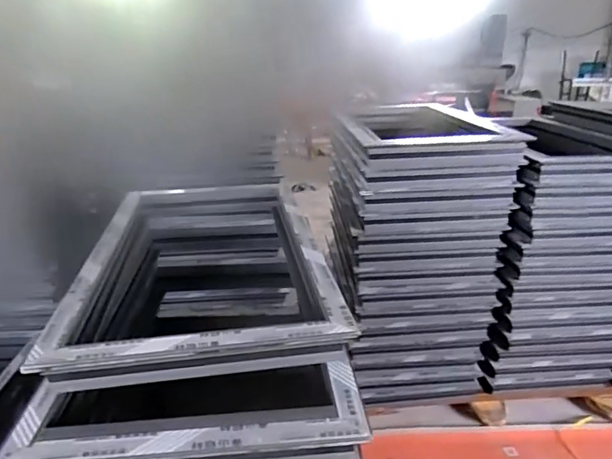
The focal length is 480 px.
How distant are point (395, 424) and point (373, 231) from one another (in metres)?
0.851

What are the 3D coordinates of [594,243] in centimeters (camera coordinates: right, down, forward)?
(103.6, 5.0, 172.9)

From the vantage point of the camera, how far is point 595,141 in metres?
2.116

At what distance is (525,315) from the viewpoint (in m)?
1.844

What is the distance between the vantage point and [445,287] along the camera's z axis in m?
1.883

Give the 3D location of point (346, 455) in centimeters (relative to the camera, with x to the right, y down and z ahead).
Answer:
(6.4, 36.0, 76.5)

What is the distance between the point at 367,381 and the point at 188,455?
1445 mm

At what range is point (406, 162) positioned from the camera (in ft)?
6.007

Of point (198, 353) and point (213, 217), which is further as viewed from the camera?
point (213, 217)

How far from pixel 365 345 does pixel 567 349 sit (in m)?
0.798

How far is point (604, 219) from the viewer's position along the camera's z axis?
1689 millimetres

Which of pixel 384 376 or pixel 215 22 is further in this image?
pixel 215 22

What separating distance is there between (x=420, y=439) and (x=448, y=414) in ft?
0.532

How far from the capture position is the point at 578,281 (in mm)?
1789

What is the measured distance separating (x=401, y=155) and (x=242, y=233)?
710mm

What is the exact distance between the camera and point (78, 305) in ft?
3.028

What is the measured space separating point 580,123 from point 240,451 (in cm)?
218.2

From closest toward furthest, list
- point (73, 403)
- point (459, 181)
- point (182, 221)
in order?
point (73, 403) → point (182, 221) → point (459, 181)

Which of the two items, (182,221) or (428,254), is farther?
(428,254)

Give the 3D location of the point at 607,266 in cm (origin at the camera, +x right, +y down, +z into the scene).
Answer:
(112.3, 14.0, 179.0)

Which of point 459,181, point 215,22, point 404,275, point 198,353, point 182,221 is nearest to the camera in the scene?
point 198,353

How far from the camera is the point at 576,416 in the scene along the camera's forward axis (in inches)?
78.25

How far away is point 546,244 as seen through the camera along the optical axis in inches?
67.96
